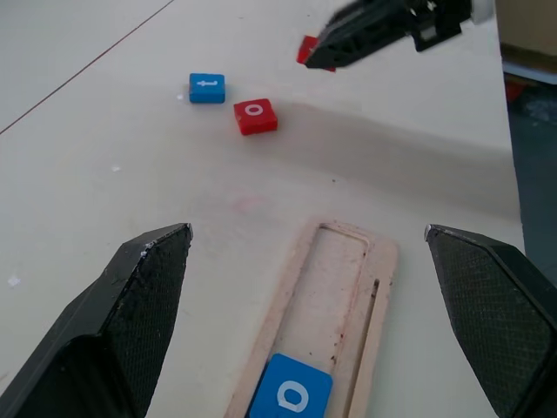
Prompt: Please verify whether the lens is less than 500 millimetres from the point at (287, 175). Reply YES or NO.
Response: YES

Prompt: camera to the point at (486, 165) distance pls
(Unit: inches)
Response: 10.8 inches

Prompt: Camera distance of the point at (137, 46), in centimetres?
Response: 33.3 centimetres

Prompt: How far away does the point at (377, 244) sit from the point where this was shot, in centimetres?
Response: 21.7 centimetres

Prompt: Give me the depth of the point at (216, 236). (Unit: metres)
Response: 0.213 metres

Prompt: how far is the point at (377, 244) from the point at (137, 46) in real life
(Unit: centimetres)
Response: 29.5 centimetres

